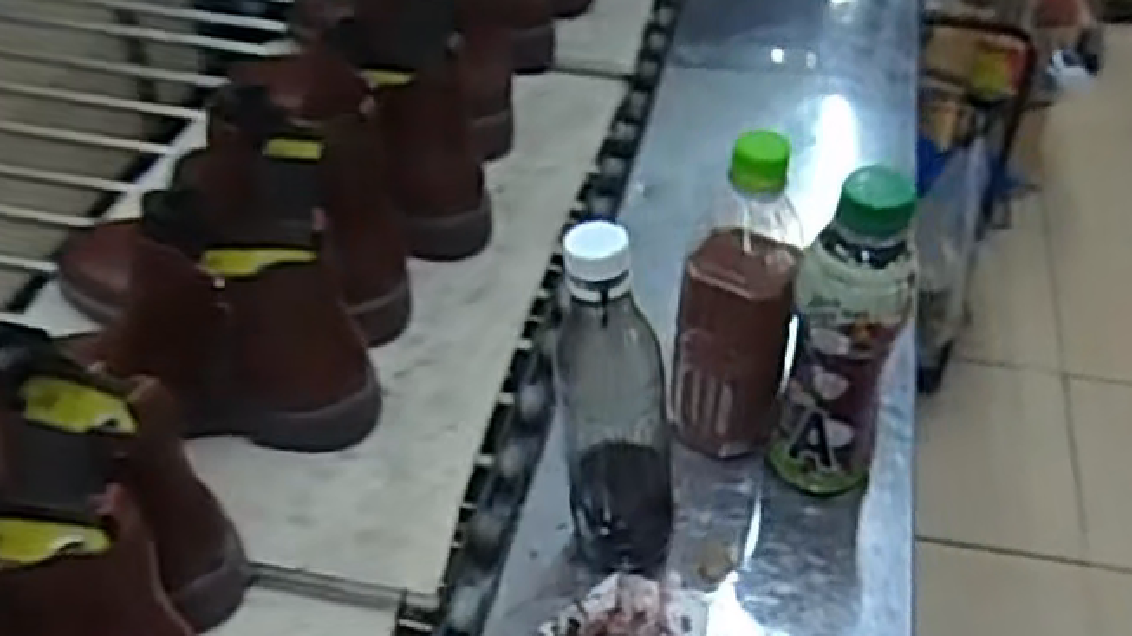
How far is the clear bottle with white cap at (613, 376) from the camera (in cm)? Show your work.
Edges: (595, 219), (628, 571)
Real size ~ 18.2 cm
Size in pixels = sqrt((628 - 595)**2 + (571 - 219)**2) = 354 px
Focal length ~ 1190 px
Distance = focal length * real size / size in pixels = 1190 * 18.2 / 354 = 61.2 cm
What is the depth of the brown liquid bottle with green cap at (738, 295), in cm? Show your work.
Edges: (765, 128), (715, 459)
Real size ~ 19.3 cm
Size in pixels = sqrt((765 - 715)**2 + (459 - 128)**2) = 335 px
Distance = focal length * real size / size in pixels = 1190 * 19.3 / 335 = 68.6 cm
